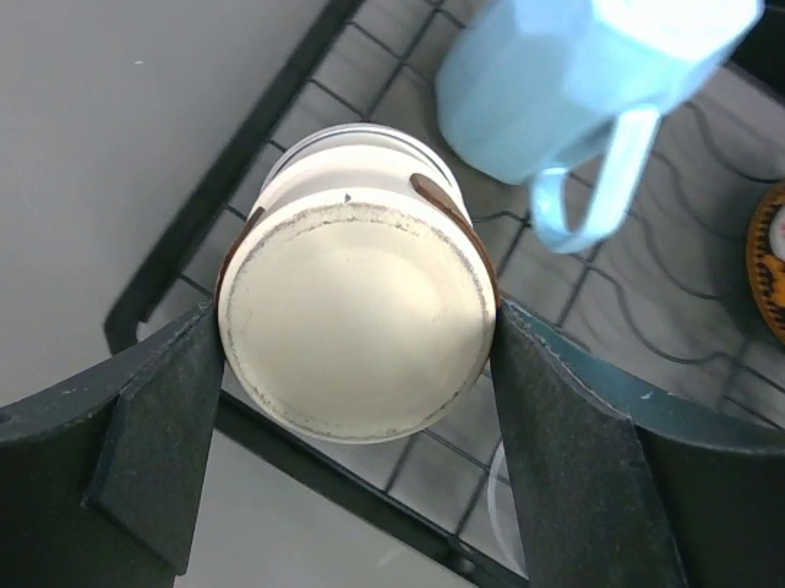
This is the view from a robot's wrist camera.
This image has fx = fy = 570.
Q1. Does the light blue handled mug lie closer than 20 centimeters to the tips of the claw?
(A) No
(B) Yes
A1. B

